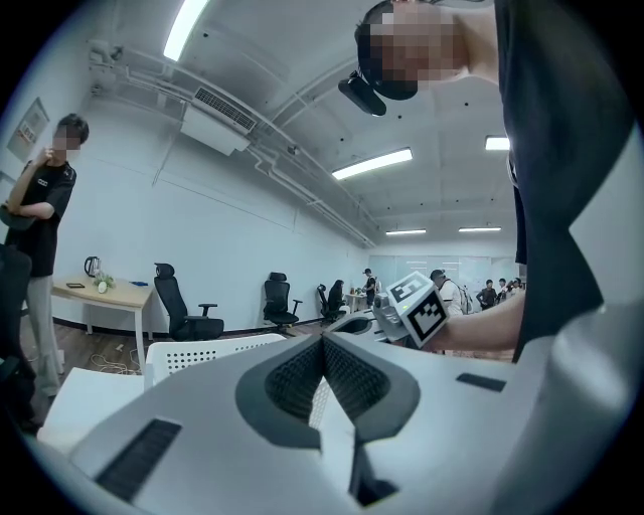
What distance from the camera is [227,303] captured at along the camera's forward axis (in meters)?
2.21

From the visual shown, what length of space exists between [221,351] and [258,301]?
2.54 m

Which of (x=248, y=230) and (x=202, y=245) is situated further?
(x=248, y=230)

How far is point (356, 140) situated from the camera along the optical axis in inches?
92.74

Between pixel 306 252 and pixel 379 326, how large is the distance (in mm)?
3413

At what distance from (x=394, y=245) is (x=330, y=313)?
3746 mm

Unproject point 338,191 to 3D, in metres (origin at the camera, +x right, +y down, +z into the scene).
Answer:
(0.465, -1.854, 3.991)

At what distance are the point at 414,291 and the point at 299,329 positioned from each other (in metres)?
3.40

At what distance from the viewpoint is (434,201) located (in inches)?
150.23

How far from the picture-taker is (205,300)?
1943 millimetres

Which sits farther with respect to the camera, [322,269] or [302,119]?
[322,269]

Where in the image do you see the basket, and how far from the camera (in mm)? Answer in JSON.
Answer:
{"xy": [202, 353], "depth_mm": 289}

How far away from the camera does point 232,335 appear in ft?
7.25

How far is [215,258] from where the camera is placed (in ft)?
6.79

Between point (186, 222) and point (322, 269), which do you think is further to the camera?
point (322, 269)

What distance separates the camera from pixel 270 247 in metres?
2.83

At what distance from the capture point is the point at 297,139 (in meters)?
2.46

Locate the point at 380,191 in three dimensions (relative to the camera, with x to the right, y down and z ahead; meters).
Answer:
(1.675, -1.906, 3.965)
